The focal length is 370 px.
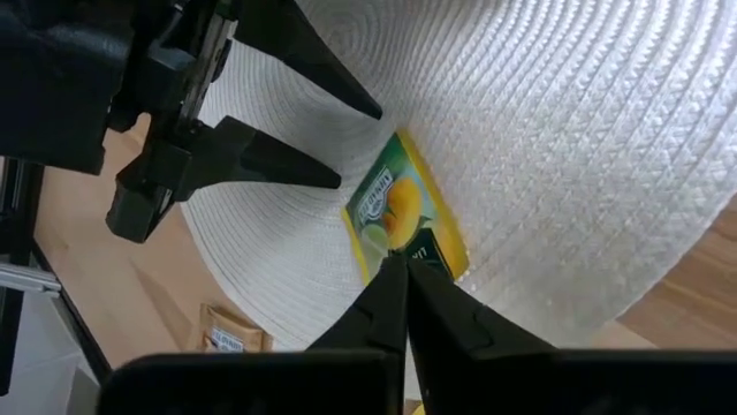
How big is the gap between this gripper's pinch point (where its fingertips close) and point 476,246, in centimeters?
6.3

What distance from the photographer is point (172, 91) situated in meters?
0.133

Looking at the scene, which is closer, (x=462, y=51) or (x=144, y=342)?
(x=462, y=51)

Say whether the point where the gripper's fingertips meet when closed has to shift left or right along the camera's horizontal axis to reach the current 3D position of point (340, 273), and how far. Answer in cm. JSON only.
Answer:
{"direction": "left", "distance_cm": 3.1}

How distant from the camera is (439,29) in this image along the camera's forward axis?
0.176 m

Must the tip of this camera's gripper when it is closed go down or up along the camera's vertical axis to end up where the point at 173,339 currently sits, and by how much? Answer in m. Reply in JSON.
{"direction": "down", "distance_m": 0.094}

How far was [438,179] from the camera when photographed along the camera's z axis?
0.172 m

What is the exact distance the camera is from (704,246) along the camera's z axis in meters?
0.125

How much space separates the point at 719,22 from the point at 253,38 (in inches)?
6.82

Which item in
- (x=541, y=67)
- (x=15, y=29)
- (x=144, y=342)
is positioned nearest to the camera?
(x=15, y=29)

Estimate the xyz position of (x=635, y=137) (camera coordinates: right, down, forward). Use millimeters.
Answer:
(90, -25, 129)

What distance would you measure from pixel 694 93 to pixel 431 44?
0.105m

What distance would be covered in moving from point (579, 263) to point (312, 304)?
0.148 metres

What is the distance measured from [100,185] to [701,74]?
0.482 metres

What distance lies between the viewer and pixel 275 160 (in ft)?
0.640

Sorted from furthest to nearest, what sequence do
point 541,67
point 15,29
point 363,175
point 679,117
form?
1. point 363,175
2. point 541,67
3. point 679,117
4. point 15,29

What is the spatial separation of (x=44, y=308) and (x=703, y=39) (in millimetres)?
686

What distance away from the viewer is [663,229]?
12.4cm

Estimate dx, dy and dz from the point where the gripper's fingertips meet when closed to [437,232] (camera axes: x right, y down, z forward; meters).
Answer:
(0.018, -0.008, 0.064)

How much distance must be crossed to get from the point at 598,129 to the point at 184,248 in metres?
0.297

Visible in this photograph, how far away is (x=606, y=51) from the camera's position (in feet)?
0.450

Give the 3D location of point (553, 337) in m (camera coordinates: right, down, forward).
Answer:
(0.069, 0.050, 0.144)

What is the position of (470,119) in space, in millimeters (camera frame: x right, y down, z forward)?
(42, -39, 165)

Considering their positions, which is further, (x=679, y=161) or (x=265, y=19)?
(x=265, y=19)

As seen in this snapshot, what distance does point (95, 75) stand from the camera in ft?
0.371

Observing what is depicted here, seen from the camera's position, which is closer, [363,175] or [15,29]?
[15,29]

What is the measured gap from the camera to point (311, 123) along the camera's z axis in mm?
223
